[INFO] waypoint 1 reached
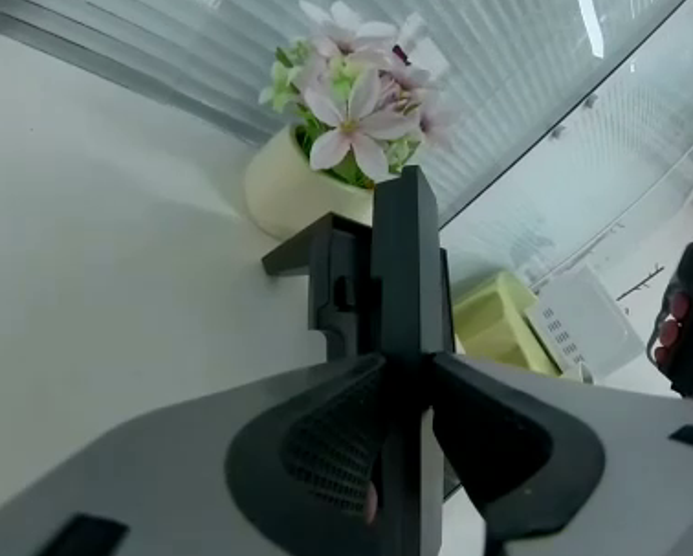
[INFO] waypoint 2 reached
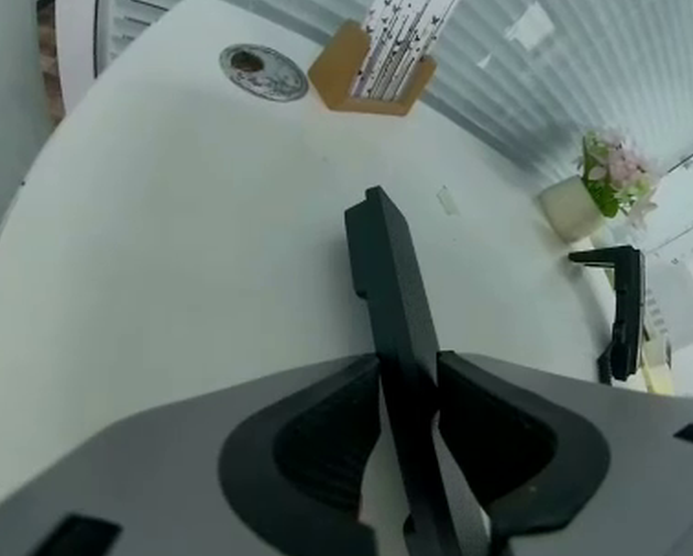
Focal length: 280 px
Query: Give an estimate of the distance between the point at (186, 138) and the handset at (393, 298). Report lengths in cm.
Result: 13.3 centimeters
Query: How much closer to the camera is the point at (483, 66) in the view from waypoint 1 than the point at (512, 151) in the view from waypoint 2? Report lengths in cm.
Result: 10.4 centimeters
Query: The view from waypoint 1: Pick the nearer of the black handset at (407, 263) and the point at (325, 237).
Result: the black handset at (407, 263)
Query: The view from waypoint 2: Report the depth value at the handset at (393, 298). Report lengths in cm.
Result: 10.8 centimeters
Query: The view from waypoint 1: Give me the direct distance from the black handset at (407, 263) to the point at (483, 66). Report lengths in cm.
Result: 38.0 centimeters
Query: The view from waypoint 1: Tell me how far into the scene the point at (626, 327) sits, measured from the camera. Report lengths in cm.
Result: 51.5 centimeters
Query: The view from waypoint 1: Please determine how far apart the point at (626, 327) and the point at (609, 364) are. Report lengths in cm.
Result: 11.2 centimeters
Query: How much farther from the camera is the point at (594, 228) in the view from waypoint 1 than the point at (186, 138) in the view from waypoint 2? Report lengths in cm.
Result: 79.6 centimeters
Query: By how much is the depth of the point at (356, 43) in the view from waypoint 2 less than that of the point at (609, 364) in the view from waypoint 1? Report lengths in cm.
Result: 40.0 centimeters
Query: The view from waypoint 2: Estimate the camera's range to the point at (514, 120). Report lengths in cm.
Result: 32.6 centimeters
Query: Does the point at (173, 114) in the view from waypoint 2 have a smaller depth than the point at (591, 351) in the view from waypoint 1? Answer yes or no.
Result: yes
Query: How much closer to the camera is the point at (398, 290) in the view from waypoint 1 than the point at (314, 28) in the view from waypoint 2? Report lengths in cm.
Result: 10.6 centimeters
